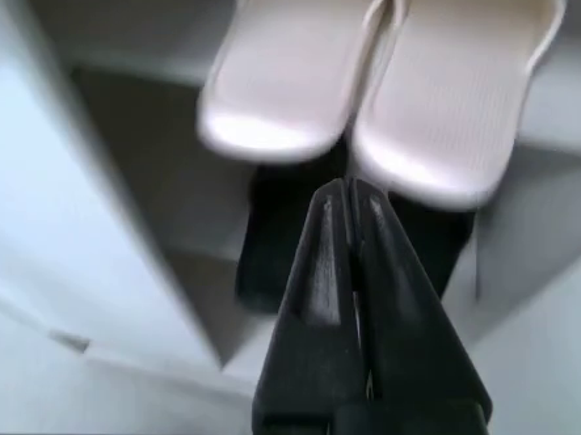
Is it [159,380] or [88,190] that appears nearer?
[88,190]

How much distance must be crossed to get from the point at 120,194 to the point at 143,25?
0.106 m

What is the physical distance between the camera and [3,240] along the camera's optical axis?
37.8 cm

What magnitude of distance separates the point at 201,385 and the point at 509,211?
60.0 centimetres

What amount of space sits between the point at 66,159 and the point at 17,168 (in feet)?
0.146

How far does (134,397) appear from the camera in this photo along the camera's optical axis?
737 mm

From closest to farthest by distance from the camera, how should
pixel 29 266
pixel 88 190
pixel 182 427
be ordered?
pixel 88 190 → pixel 29 266 → pixel 182 427

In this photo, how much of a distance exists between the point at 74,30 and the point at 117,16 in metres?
0.024

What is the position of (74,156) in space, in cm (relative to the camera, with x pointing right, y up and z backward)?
(-11.6, 3.3, -24.0)

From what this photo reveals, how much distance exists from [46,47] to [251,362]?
1.663 ft

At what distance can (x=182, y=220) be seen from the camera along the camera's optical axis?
1.504 feet

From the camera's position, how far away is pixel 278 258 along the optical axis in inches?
16.37

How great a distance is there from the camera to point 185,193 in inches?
18.65

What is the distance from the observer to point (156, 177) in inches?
19.19

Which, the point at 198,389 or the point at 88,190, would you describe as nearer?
the point at 88,190

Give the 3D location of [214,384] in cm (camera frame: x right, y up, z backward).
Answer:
(-12.7, -28.3, -73.6)

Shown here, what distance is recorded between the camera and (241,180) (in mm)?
475

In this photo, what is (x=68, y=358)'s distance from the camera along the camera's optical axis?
77.3cm

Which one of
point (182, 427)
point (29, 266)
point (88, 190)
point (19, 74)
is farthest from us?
point (182, 427)

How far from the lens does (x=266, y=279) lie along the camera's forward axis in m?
0.409

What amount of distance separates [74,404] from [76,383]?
33mm

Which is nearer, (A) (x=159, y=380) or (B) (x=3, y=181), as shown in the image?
(B) (x=3, y=181)

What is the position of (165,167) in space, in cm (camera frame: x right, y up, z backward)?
(-13.9, 5.7, -49.3)
